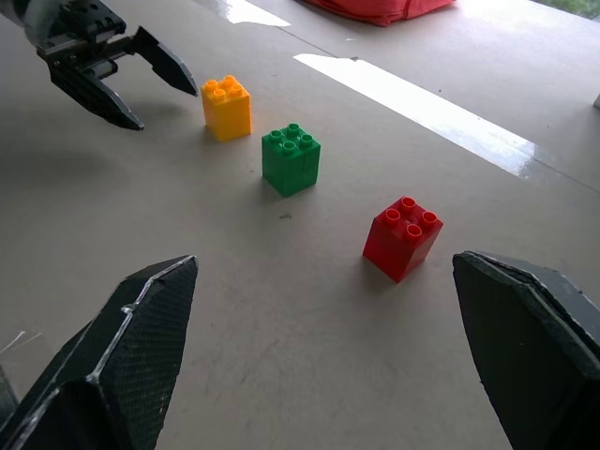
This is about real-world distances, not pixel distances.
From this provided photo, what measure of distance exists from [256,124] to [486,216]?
0.653 feet

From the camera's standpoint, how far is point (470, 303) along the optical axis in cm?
9.0

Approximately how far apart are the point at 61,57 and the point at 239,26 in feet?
0.799

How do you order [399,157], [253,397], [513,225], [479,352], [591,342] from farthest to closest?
1. [399,157]
2. [513,225]
3. [253,397]
4. [479,352]
5. [591,342]

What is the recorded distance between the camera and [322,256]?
0.774ft

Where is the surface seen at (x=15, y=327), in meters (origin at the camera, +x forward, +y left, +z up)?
(0.194, 0.149, -0.054)

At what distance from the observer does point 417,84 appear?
379 mm

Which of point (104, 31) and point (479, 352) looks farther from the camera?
point (104, 31)

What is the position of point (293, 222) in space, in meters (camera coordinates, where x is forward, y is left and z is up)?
(0.253, 0.000, 0.002)

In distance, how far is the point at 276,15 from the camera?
473mm

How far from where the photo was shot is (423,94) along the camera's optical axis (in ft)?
1.205

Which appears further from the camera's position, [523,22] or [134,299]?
[523,22]

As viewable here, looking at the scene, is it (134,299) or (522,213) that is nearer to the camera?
(134,299)

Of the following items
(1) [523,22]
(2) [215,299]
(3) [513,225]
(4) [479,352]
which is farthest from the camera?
(1) [523,22]

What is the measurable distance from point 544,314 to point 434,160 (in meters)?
0.256

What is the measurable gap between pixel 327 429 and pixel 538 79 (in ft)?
1.408

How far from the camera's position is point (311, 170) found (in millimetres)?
265

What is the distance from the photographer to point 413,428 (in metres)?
0.173

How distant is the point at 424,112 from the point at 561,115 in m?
0.139

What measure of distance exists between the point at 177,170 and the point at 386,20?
1.140 feet

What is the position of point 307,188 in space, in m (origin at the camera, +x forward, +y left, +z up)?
(0.275, -0.009, 0.027)

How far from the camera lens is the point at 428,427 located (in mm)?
174

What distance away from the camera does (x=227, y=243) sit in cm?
23.9
